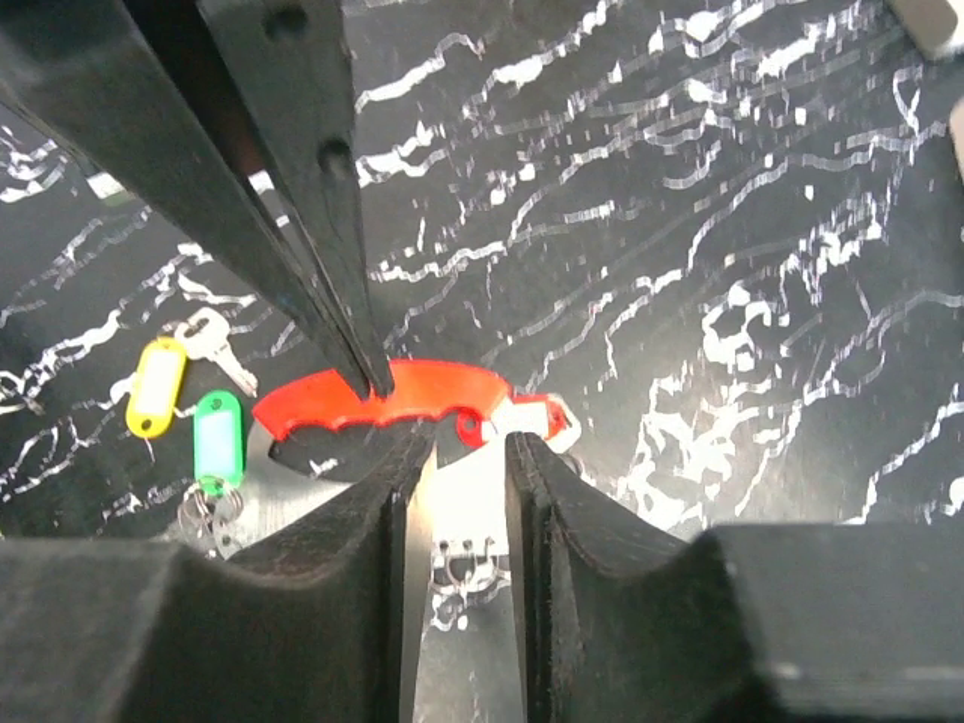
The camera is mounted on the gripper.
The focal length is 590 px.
### Which direction, left or right, do you sweep the green key located at (219,443) to get it closer to the gripper, as the camera sees it? Return JSON.
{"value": "right"}

### When the green key located at (219,443) is dragged toward the photo's centre, which side of it trails, left or right? Return JSON.
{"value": "left"}

### From which side should air be blown at the yellow plastic key located at (161,362) to move it away from the photo's middle, right or left? Return JSON.
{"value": "right"}

